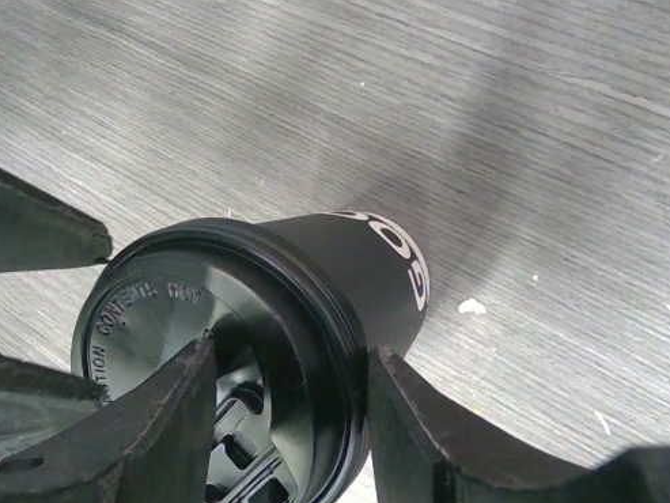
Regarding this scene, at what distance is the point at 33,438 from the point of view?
0.446 ft

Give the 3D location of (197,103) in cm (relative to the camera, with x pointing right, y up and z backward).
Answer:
(-6.2, 6.7, -26.7)

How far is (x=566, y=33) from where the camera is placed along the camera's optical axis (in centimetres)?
20.2

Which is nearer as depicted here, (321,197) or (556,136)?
(556,136)

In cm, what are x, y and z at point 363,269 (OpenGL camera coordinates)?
(0.8, -0.6, -18.1)

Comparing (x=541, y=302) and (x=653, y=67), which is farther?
(x=541, y=302)

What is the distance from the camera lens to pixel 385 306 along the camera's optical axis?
0.18m

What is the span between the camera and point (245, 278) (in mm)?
139

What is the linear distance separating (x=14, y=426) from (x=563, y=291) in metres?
0.18

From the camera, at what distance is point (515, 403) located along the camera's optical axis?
0.24 metres

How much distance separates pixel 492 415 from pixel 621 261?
0.08 metres

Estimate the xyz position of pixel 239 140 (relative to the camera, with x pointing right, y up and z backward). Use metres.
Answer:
(-0.042, 0.049, -0.262)

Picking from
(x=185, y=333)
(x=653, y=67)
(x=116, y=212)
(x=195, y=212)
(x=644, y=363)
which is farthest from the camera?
(x=116, y=212)

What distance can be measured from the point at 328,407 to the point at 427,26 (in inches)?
5.83

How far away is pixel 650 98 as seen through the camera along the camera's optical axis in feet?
0.64

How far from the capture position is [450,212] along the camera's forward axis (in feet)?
0.76

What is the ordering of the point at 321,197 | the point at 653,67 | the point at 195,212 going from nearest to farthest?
the point at 653,67 < the point at 321,197 < the point at 195,212

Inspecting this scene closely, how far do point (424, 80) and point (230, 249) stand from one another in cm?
11.6

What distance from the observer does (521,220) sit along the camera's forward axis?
0.22 meters

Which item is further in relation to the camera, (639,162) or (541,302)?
(541,302)

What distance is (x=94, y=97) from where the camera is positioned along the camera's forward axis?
0.29 metres

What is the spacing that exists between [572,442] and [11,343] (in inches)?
13.16

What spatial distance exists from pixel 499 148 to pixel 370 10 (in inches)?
2.79
